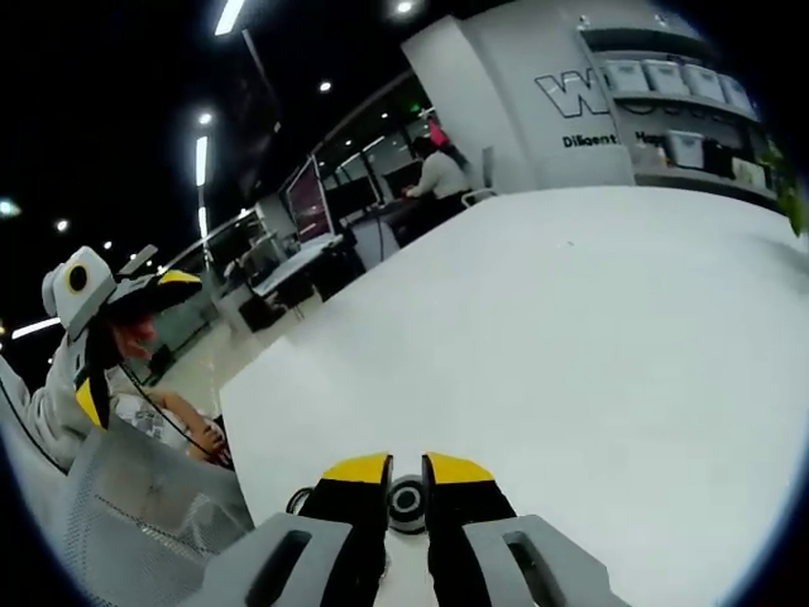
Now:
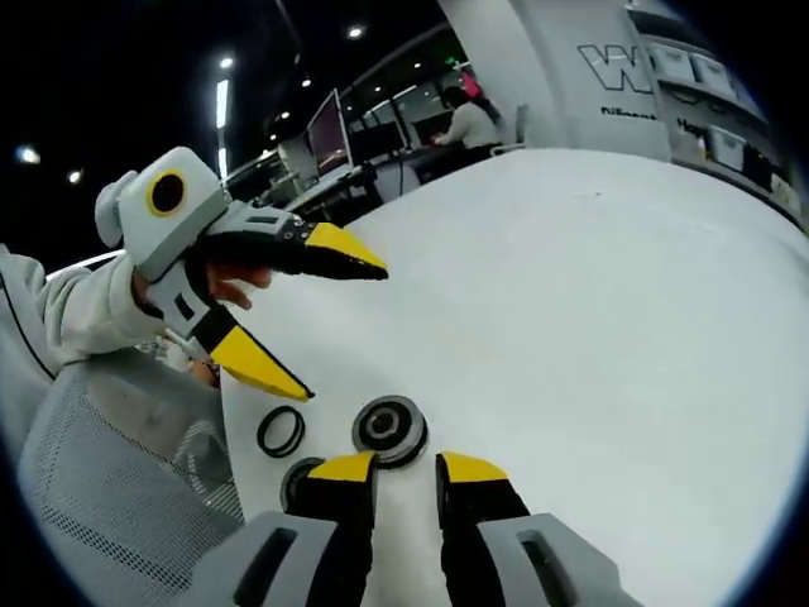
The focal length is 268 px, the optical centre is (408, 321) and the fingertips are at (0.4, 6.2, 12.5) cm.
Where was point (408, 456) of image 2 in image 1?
[423, 526]
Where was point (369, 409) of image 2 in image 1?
[391, 488]
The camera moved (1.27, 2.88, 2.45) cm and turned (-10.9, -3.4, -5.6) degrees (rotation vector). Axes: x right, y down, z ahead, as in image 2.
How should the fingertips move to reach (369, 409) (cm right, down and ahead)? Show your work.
Match in image 1: (391, 488)
Lens distortion: too large to triangulate
Depth ≈ 15.2 cm
Right of the camera ≈ -2.3 cm
Down from the camera ≈ 5.2 cm
Offset = (right, down, depth) − fingertips = (-2.3, 5.2, 15.2) − (0.4, 6.2, 12.5) = (-2.7, -1.0, 2.7) cm
Is that point where the fingertips would close? no
